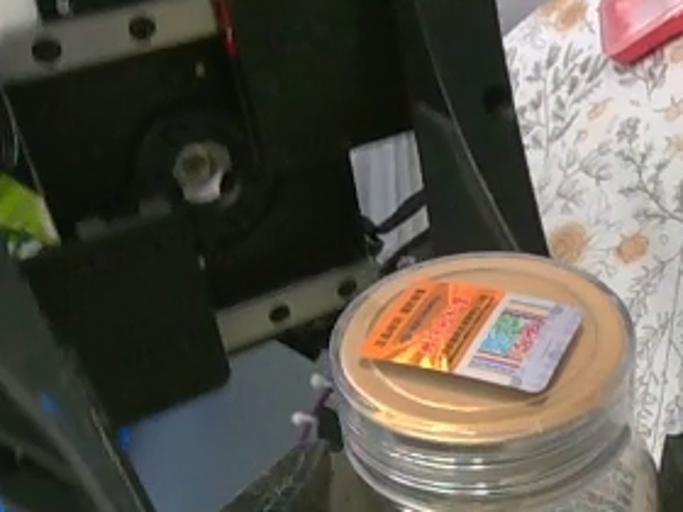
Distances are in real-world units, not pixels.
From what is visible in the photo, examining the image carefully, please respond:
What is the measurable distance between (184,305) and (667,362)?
0.283m

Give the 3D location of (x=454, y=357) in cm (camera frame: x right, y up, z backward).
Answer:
(1.4, -1.3, -11.9)

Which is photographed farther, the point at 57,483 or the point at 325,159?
the point at 325,159

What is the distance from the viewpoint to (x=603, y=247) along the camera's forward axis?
20.65 inches

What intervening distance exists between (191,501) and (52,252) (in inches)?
21.94

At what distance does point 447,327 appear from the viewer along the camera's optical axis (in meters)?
0.125

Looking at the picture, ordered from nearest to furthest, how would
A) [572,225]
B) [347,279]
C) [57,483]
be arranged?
[57,483] < [347,279] < [572,225]

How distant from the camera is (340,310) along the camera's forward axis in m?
0.260

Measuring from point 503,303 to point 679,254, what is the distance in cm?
38.0

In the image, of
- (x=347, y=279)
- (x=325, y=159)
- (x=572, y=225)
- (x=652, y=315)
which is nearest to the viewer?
(x=325, y=159)

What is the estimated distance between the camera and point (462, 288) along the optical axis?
132 mm

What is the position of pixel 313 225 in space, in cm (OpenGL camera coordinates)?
(-0.7, 0.8, -25.6)

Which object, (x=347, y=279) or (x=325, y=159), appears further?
(x=347, y=279)

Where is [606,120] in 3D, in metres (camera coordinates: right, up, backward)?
(0.164, 0.085, -0.587)

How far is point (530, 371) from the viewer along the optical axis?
113mm

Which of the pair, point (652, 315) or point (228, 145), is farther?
point (652, 315)

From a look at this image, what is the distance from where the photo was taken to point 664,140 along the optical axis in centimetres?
53.2

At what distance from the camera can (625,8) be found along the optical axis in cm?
61.0

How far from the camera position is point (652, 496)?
12.7 cm

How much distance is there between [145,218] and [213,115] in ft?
0.097

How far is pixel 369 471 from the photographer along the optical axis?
0.120m

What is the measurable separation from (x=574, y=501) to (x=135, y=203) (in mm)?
150
